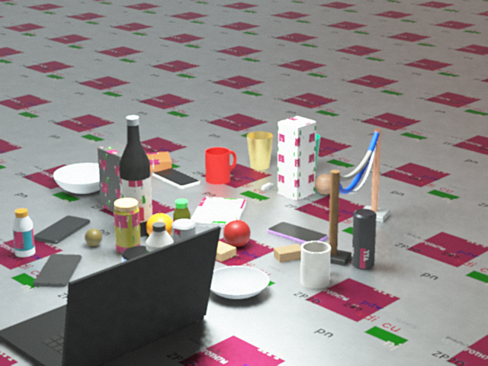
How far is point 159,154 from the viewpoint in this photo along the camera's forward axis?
301.2cm

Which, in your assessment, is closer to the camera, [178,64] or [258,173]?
[258,173]

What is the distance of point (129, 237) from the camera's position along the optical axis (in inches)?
94.15

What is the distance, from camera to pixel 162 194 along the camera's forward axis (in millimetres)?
2782

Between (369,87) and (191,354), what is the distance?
6.722ft

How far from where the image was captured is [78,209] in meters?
2.687

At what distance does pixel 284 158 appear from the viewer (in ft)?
8.938

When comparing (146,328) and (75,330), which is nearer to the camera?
(75,330)

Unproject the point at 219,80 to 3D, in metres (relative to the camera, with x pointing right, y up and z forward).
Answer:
(-0.094, 0.400, 3.922)

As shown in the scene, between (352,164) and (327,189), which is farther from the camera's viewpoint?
(352,164)

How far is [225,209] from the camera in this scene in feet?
8.706

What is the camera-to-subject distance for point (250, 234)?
2.447 metres

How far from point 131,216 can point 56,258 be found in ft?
0.667

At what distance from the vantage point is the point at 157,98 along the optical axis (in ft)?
12.091

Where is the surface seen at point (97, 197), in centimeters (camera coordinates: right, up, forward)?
(-40.4, -3.9, 276.9)

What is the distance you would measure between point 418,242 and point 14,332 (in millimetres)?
1006

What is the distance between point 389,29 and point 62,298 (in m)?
2.965
